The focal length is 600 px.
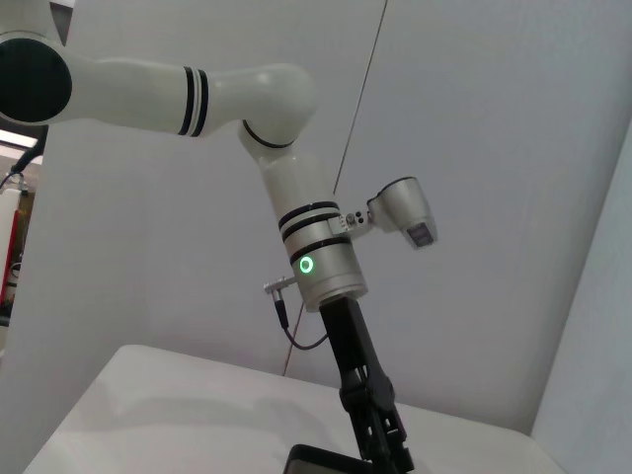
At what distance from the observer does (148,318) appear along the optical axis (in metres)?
0.819

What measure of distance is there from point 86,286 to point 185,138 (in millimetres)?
240

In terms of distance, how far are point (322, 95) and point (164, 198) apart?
0.811 ft

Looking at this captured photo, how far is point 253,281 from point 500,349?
1.202 ft

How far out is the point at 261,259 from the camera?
32.01 inches

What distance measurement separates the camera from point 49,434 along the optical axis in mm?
850

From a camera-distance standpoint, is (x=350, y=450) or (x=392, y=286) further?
(x=392, y=286)

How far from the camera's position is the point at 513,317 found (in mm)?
855

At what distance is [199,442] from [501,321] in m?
0.468

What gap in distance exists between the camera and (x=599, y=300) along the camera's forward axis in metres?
0.776

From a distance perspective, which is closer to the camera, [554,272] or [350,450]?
[350,450]

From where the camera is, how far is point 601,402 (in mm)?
727

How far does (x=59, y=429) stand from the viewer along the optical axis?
1.765 ft

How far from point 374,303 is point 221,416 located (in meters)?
0.279

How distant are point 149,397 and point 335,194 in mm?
344

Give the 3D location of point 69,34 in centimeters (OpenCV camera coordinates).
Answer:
(-30.7, -24.9, 73.4)

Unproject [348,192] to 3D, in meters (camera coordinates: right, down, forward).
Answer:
(0.034, -0.063, 0.803)

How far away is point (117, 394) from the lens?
0.633 m

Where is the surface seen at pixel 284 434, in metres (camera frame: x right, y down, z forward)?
(-0.041, 0.213, 0.654)

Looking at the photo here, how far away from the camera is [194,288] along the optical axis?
2.673 feet
